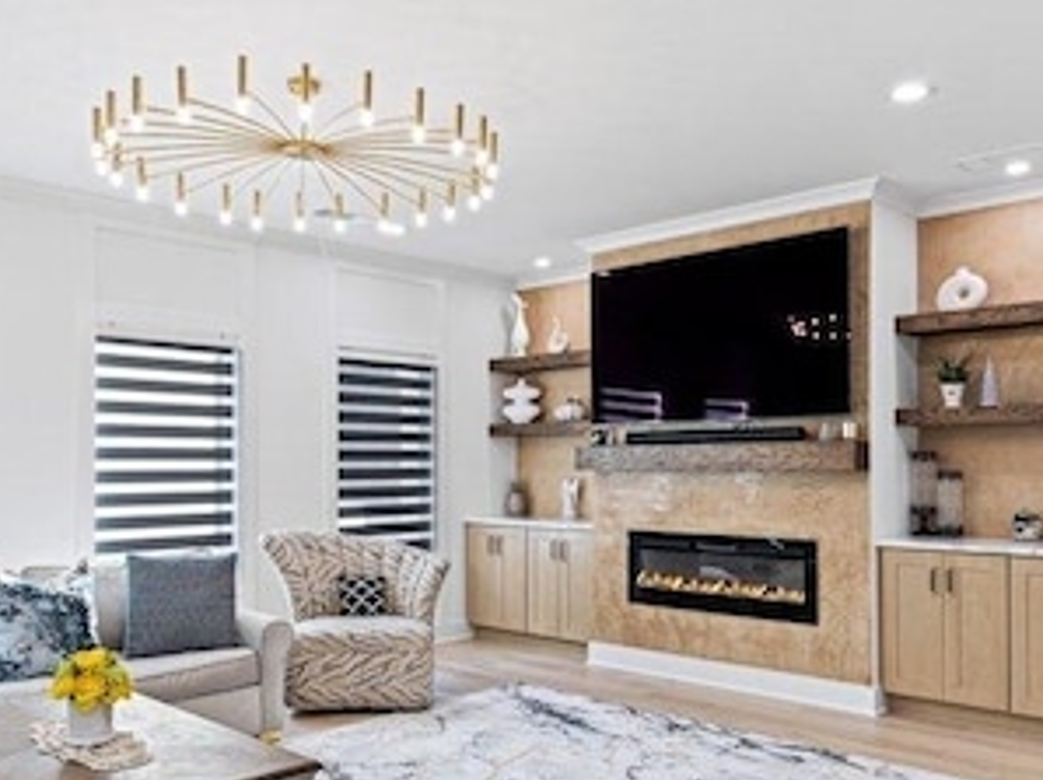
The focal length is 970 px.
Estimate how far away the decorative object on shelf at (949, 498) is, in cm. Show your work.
Opposite edges: (950, 469), (948, 537)
Physical span ≈ 38.0 cm
Span in the image = √((950 - 948)² + (537 - 469)²) = 68 px
Distance from the camera = focal length × physical span / span in the image = 970 × 38.0 / 68 = 542.1 cm
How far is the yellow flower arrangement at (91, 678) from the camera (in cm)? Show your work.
Opposite edges: (49, 686), (134, 686)
Physical span ≈ 23.9 cm
Span in the image = 134 - 49 = 85 px
Distance from the camera = focal length × physical span / span in the image = 970 × 23.9 / 85 = 272.7 cm
